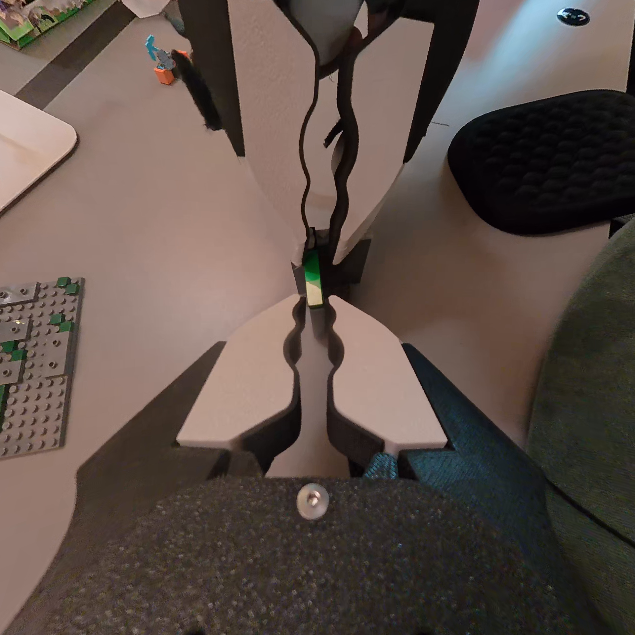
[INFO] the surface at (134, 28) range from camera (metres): 0.336
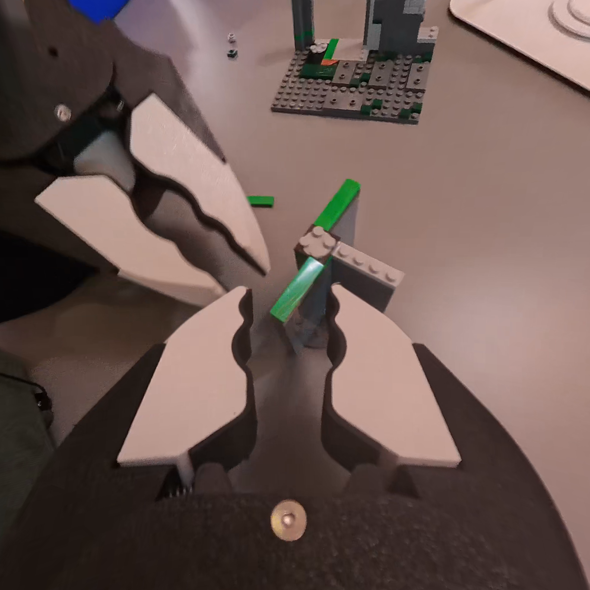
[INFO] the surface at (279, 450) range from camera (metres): 0.167
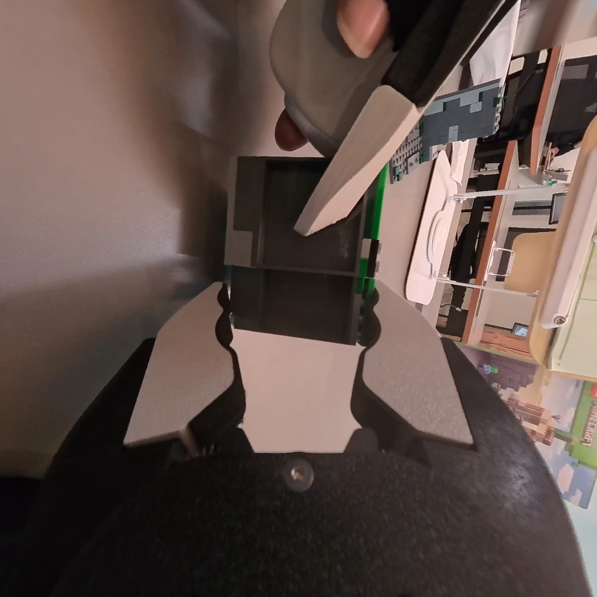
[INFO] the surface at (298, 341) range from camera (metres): 0.210
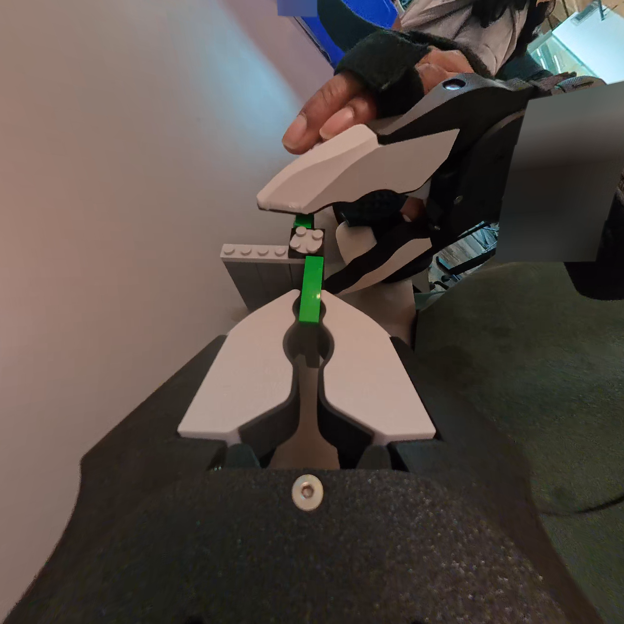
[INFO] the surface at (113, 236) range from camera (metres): 0.141
